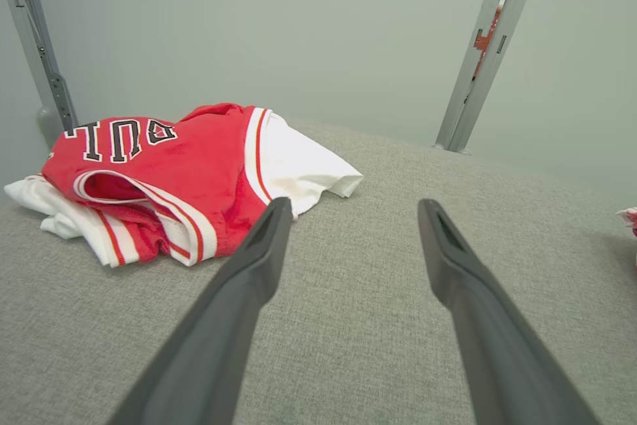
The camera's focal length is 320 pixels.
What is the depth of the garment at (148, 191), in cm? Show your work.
Physical size ≈ 25.6 cm
Opposite edges: (30, 207), (350, 165)
Size in pixels = √((350 - 30)² + (207 - 165)²) = 323 px
Depth = focal length · physical size / size in pixels = 320 · 25.6 / 323 = 25.4 cm
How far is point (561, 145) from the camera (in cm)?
73.4
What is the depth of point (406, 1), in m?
0.623
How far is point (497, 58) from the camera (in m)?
0.658
